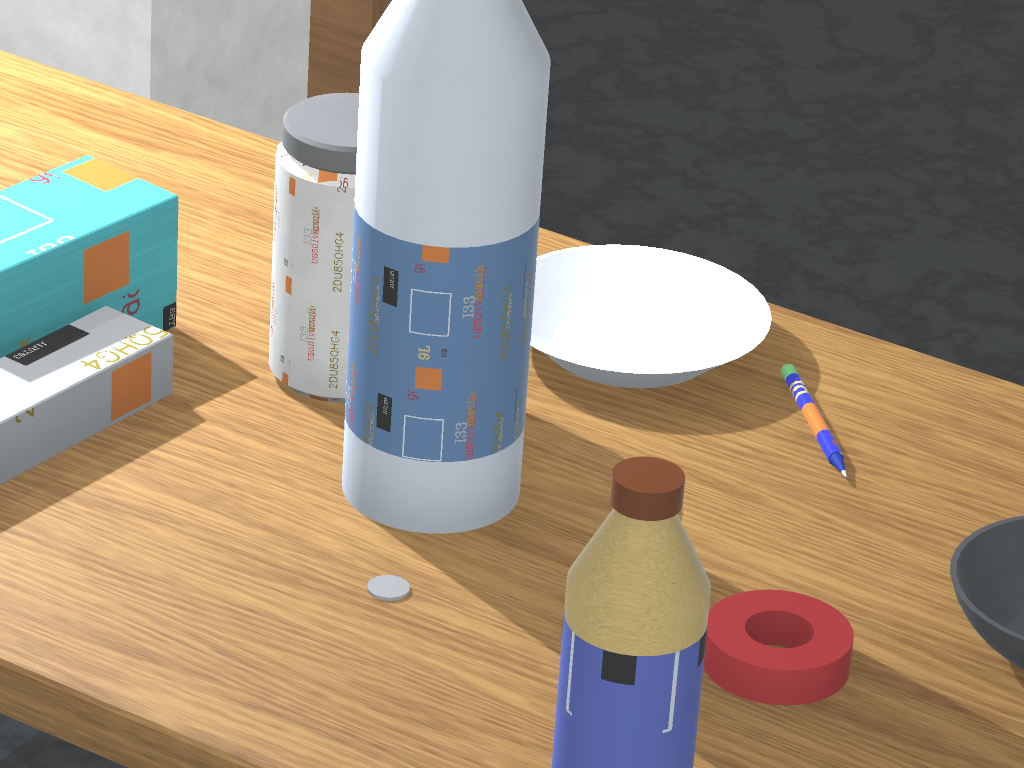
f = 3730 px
Out of the plate seen at (642, 314) and the point at (701, 570), the one further from the camera is the plate seen at (642, 314).
The straight-line distance between the pen seen at (813, 417) and the bottle seen at (634, 631) is 0.41 meters.
The pen seen at (813, 417) has a depth from the camera of 1.91 meters.
The distance from the camera to the bottle seen at (634, 631) is 1.53 meters.
